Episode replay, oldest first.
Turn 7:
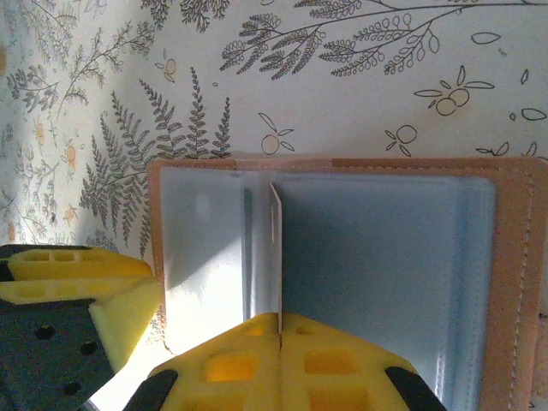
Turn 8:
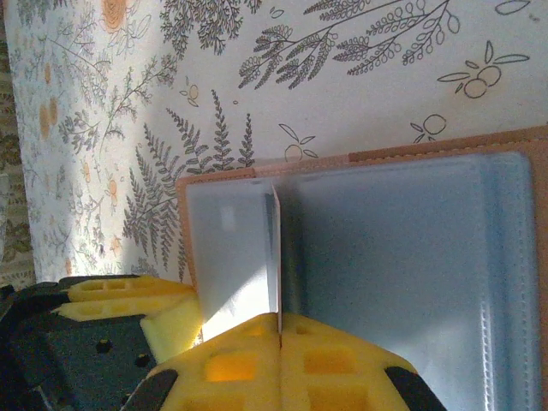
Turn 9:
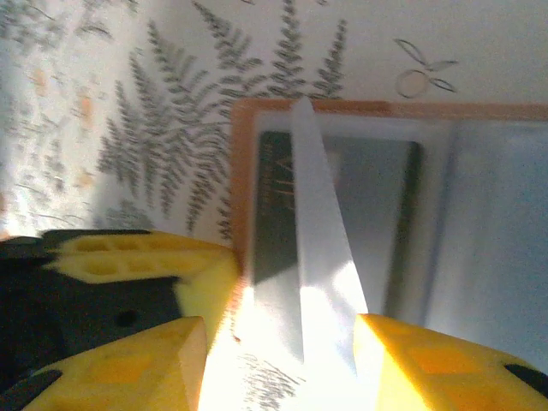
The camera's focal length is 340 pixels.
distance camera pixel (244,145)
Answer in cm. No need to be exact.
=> 13 cm
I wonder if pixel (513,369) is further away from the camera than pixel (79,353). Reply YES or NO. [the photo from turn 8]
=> NO
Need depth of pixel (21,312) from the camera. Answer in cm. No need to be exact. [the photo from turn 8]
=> 15 cm
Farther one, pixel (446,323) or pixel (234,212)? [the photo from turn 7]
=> pixel (234,212)
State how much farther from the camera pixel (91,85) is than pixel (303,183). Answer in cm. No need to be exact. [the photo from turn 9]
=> 7 cm
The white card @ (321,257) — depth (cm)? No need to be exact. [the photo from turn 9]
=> 12 cm
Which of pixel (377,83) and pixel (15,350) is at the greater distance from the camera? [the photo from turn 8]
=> pixel (15,350)
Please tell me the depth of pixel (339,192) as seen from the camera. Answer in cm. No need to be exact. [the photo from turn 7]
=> 11 cm
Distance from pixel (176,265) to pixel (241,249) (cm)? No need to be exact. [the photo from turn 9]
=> 3 cm
